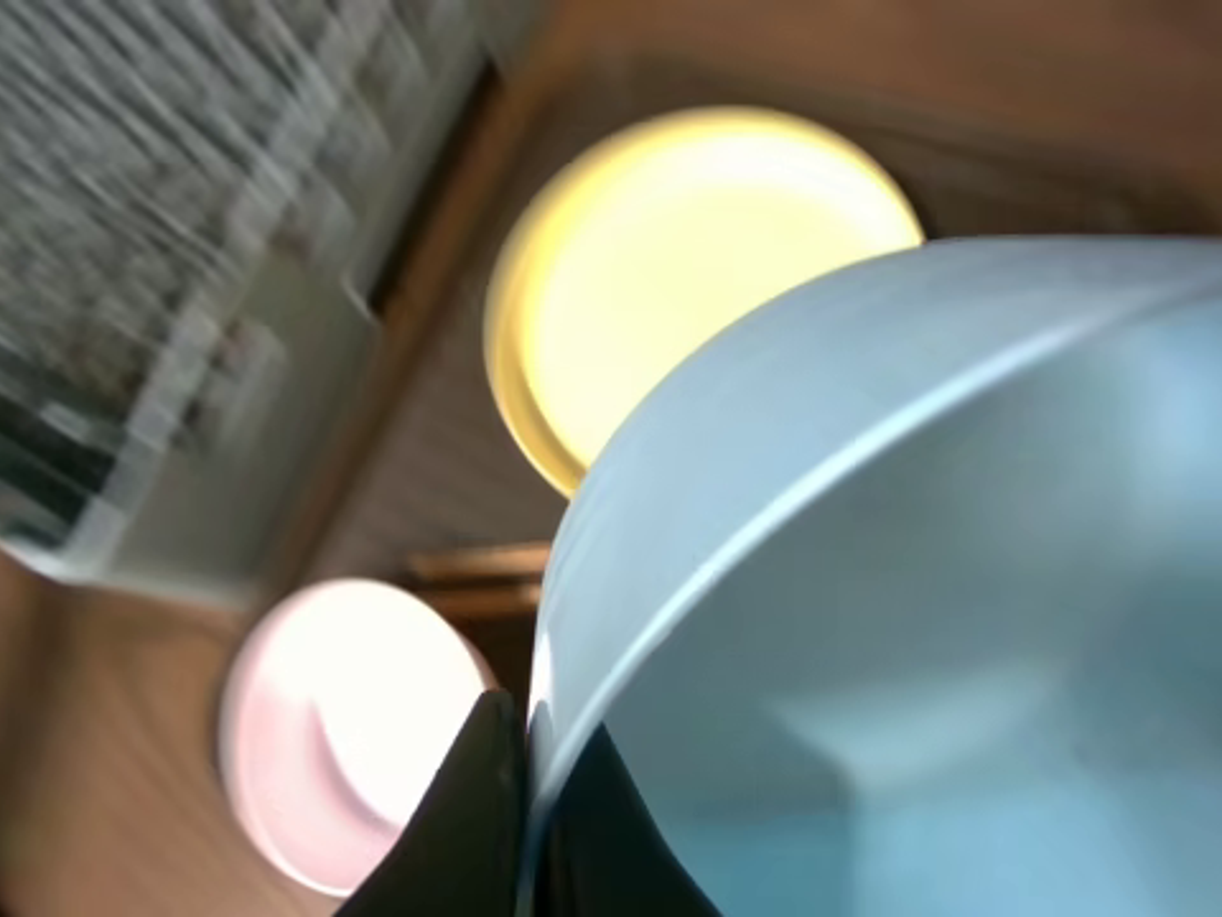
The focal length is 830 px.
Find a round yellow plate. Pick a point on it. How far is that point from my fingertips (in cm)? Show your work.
Where the fingertips would meet: pixel (520, 758), depth ≈ 9.5 cm
Round yellow plate: pixel (724, 202), depth ≈ 37.4 cm
Forward = object depth − fingertip depth = 37.4 − 9.5 = 27.9 cm
Right of the fingertips ≈ 9.2 cm
Down from the fingertips ≈ -14.9 cm
Distance = √(forward² + right² + down²) = √(27.9² + 9.2² + (-14.9)²) = 32.9 cm
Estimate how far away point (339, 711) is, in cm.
38.2
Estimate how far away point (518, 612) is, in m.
0.364
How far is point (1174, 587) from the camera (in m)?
0.119
